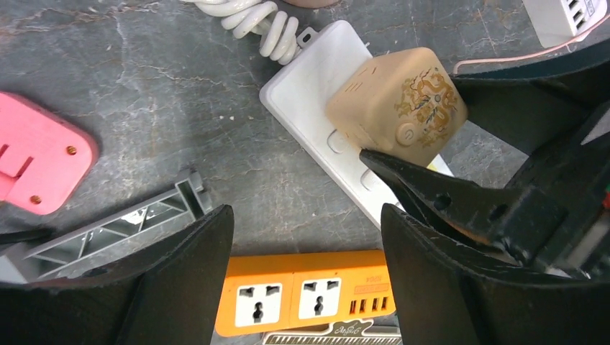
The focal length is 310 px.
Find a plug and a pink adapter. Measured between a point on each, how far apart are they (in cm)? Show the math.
Plug: at (398, 108), depth ≈ 16.7 cm
Pink adapter: at (36, 162), depth ≈ 17.8 cm
Offset across the image ≈ 20.8 cm
Depth offset = 17.8 - 16.7 = 1.1 cm
Total distance = √(offset across the image² + depth offset²) = √(20.8² + 1.1²) = 20.8 cm
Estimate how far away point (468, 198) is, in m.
0.122
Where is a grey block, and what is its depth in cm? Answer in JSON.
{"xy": [108, 230], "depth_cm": 19.6}
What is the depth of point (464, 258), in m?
0.084
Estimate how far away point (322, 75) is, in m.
0.211
